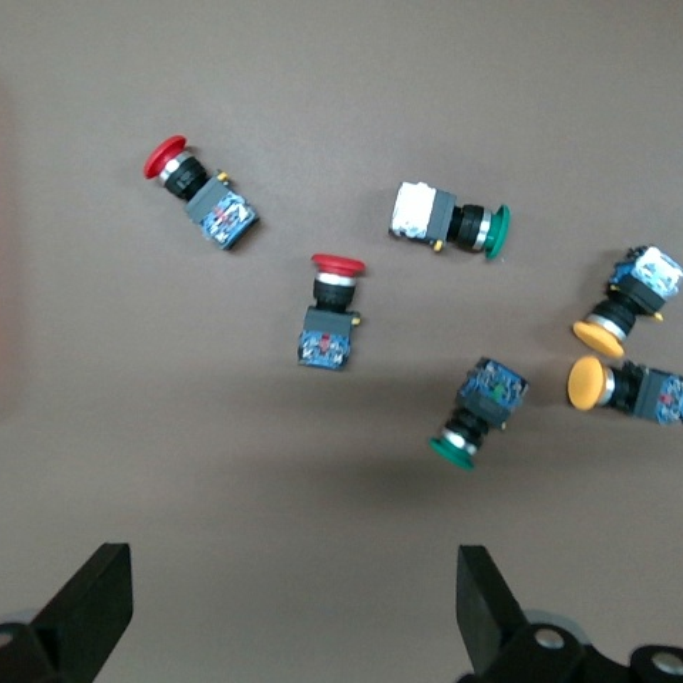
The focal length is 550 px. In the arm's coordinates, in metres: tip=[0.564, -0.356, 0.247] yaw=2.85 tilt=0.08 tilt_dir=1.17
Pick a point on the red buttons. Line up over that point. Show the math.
Red buttons: at (199, 192)
Spot straight below the gripper: (319, 375)
Offset right in the image ≈ -0.076 m
Offset up in the image ≈ 0.132 m
Image right, in the arm's axes = (cos(yaw), sin(yaw)) = (cos(2.85), sin(2.85)) = (-0.958, 0.287)
Image up, in the arm's axes = (-sin(yaw), cos(yaw)) = (-0.287, -0.958)
Move = offset right × image right + offset up × image up = -0.076 × (-0.958, 0.287) + 0.132 × (-0.287, -0.958) = (0.035, -0.148) m
Goal = tip + move = (0.564, -0.356) + (0.035, -0.148) = (0.599, -0.504) m
Distance to move = √(0.035² + (-0.148)²) = 0.152 m
Lined up already (within 0.02 m)? 0.152 ≥ 0.02, so no
